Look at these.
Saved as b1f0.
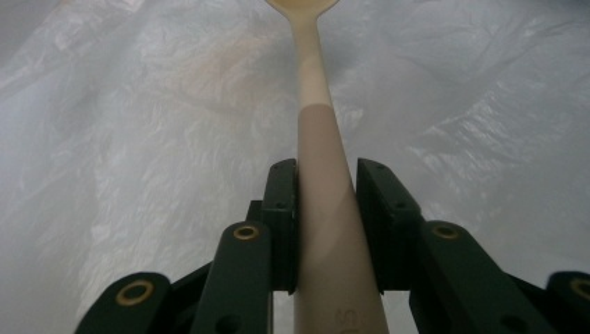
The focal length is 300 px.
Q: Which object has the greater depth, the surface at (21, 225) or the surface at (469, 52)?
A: The surface at (469, 52).
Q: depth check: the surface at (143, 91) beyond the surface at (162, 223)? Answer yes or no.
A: Yes.
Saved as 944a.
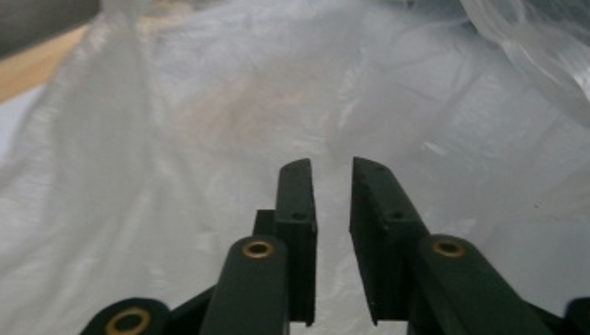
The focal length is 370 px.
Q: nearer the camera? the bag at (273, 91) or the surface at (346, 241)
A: The surface at (346, 241).
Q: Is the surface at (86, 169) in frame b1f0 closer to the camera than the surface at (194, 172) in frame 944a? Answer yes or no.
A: Yes.
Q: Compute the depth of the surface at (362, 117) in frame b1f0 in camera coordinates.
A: 21.5 cm.
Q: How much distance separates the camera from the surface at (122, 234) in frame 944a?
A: 24.8 cm.
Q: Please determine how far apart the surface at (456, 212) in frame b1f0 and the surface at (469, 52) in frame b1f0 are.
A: 15.6 cm.
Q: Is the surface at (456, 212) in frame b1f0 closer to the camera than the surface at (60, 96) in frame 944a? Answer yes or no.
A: Yes.
